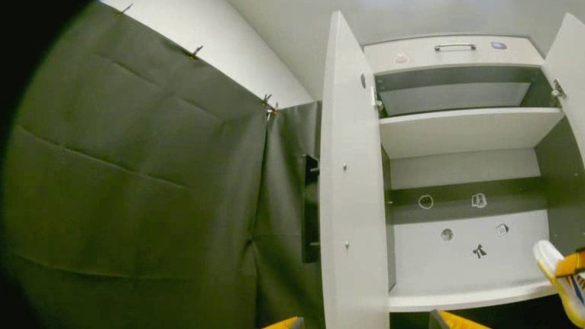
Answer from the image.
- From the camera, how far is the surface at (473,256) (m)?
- Around 0.481 metres
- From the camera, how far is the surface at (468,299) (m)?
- Around 0.315 metres
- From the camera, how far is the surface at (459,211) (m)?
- Around 0.559 metres
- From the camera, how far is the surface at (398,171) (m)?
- Around 0.721 metres
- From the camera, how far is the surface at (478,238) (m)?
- Around 0.493 metres
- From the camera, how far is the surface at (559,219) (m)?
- Around 0.313 metres
